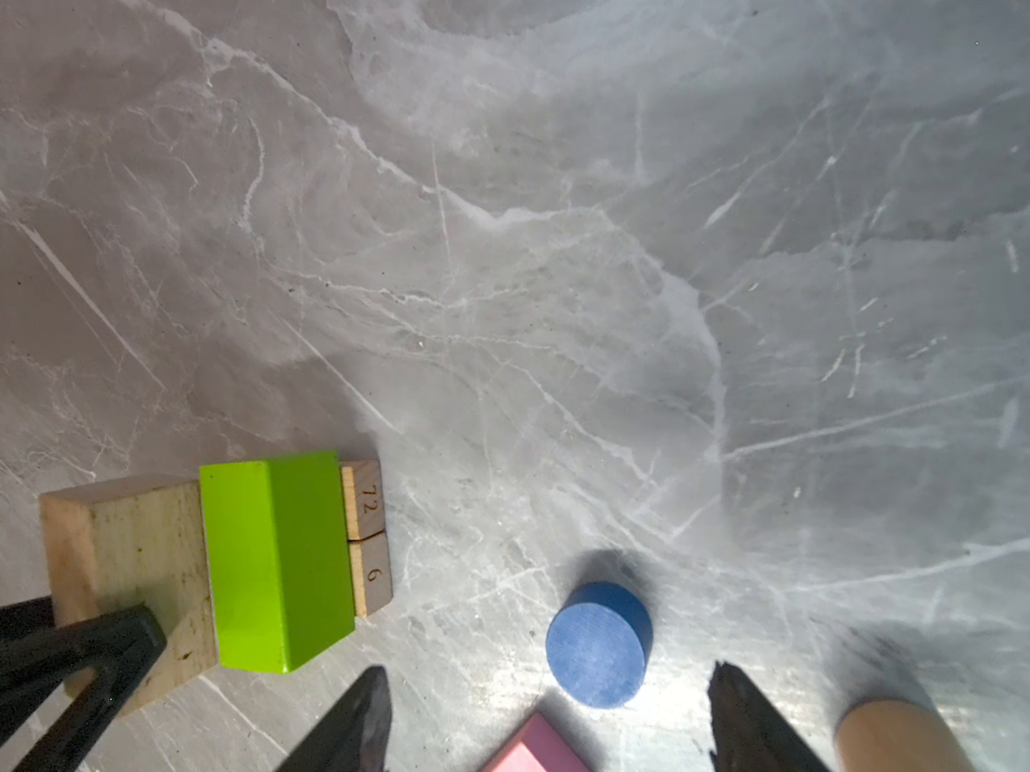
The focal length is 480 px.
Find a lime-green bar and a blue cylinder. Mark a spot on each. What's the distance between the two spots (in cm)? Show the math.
Lime-green bar: pixel (273, 502), depth ≈ 14.3 cm
Blue cylinder: pixel (598, 639), depth ≈ 13.9 cm
Gap in the image plane ≈ 10.3 cm
Depth gap = 14.3 - 13.9 = 0.4 cm
Distance = √(gap in the image plane² + depth gap²) = √(10.3² + 0.4²) = 10.3 cm
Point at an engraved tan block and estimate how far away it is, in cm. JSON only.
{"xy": [120, 529], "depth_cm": 13.6}
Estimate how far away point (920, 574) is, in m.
0.12
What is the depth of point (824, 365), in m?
0.13
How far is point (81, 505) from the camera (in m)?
0.13
